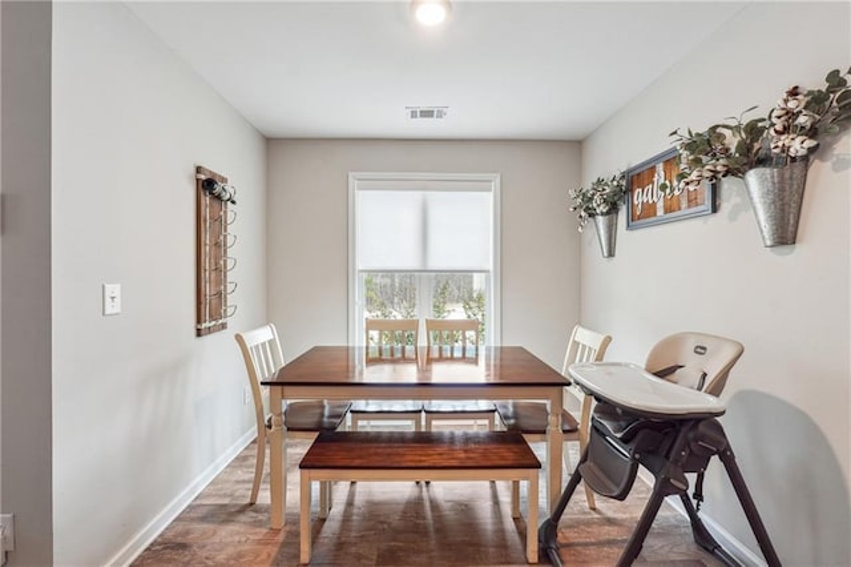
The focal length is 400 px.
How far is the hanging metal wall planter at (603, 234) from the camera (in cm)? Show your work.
Endpoints: (603, 212), (613, 257)
Actual size ≈ 34.4 cm
Size in the image = √((613 − 603)² + (257 − 212)²) = 46 px
Distance = focal length × actual size ÷ size in the image = 400 × 34.4 ÷ 46 = 299.1 cm
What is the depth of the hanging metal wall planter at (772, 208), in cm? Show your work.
Endpoints: (775, 165), (775, 247)
Actual size ≈ 31.9 cm
Size in the image = 247 − 165 = 82 px
Distance = focal length × actual size ÷ size in the image = 400 × 31.9 ÷ 82 = 155.6 cm
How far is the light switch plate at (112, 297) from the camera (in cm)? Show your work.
Endpoints: (111, 283), (112, 315)
Actual size ≈ 13.7 cm
Size in the image = √((112 − 111)² + (315 − 283)²) = 32 px
Distance = focal length × actual size ÷ size in the image = 400 × 13.7 ÷ 32 = 171.2 cm
